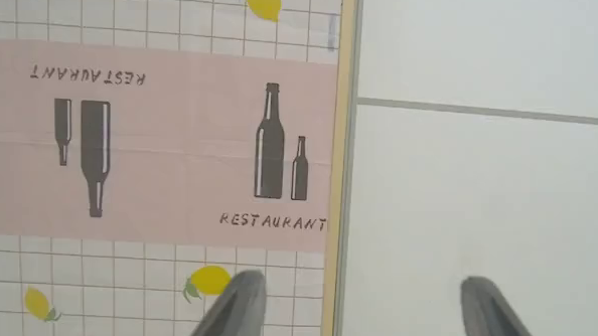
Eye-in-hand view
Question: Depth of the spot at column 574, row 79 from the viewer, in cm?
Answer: Around 90 cm.

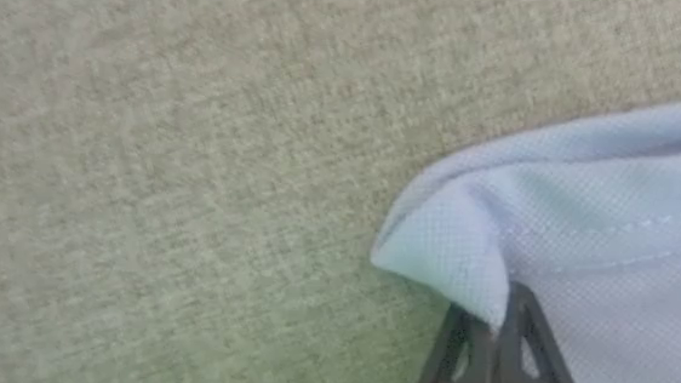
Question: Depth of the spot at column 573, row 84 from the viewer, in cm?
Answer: Around 10 cm.

